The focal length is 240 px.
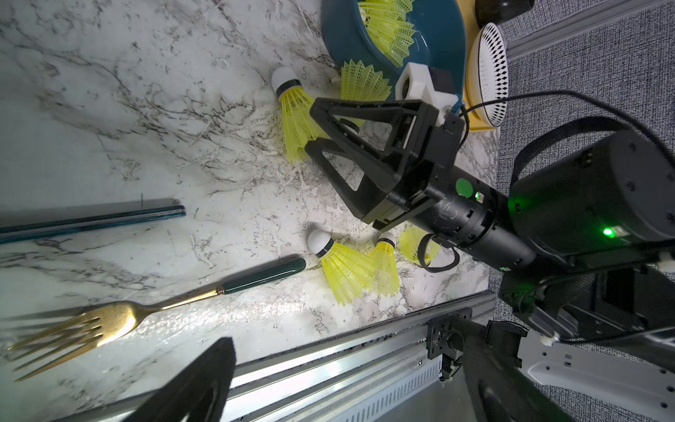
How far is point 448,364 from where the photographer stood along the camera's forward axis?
0.514 meters

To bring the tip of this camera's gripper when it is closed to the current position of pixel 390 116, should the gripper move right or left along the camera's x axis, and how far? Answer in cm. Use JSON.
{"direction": "right", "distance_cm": 3.1}

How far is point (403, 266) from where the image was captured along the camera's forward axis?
1.284ft

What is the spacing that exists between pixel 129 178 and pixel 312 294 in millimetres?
193

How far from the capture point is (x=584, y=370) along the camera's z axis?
31.4 centimetres

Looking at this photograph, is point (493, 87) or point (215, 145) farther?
point (493, 87)

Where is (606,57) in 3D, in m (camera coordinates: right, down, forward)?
(0.673, -0.380, 0.603)

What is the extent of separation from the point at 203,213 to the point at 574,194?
0.819 feet

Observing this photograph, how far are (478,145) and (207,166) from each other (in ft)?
1.977

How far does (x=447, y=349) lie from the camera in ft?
1.597

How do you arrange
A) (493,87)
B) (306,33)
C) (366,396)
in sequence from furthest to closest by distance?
1. (493,87)
2. (366,396)
3. (306,33)

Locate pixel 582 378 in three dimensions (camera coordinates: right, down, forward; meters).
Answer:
(0.317, 0.203, 0.312)

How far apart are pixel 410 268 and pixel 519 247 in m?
0.244

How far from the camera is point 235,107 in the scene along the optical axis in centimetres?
21.0

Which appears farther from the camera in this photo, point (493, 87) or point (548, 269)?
point (493, 87)

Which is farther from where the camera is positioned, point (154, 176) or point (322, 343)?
point (322, 343)

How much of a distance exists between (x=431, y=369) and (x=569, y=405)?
0.438 metres

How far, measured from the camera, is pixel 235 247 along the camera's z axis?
0.710ft

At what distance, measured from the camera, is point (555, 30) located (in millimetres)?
668

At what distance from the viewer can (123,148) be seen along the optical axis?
164mm

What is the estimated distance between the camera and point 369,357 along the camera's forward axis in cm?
34.4

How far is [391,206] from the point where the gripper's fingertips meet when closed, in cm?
9.2

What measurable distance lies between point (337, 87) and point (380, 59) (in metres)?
0.064

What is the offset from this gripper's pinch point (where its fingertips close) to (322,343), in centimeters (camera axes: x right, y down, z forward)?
(-2.6, 9.8, 19.6)

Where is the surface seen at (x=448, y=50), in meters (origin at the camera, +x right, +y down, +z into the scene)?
(0.170, -0.252, 0.385)

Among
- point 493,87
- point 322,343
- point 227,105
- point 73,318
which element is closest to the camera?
point 73,318

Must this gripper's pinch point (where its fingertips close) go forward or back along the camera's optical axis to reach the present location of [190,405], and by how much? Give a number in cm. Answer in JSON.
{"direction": "back", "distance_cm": 2.6}
